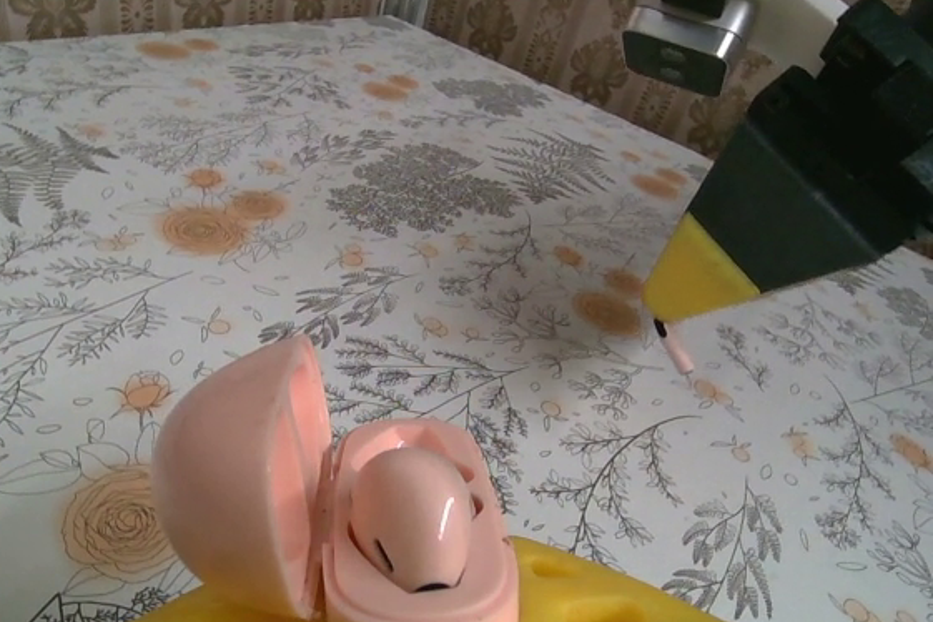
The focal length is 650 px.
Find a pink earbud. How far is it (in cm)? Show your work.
Location: (413, 504)
Opposite edges: (413, 448), (413, 591)
Span in pixels = 591 - 448 = 143 px
Real span ≈ 1.4 cm
Distance = focal length · real span / span in pixels = 650 · 1.4 / 143 = 6.4 cm
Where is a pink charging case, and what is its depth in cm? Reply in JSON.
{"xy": [251, 479], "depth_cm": 5.7}
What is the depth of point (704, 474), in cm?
27.4
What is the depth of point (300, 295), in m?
0.309
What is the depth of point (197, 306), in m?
0.286
